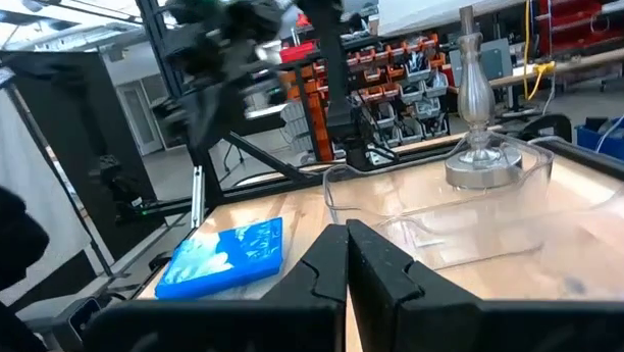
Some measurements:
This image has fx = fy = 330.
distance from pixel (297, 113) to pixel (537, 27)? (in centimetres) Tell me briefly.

Roughly 285.7 cm.

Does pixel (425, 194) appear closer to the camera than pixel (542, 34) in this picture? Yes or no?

yes

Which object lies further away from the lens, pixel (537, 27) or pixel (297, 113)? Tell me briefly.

Farther: pixel (537, 27)

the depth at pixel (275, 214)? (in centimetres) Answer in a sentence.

It's about 67.0 cm away.

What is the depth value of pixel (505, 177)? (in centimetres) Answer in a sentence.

Pixel (505, 177) sits about 53.2 cm away.

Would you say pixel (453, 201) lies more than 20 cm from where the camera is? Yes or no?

yes

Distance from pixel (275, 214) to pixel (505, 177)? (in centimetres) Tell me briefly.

~41.7 cm

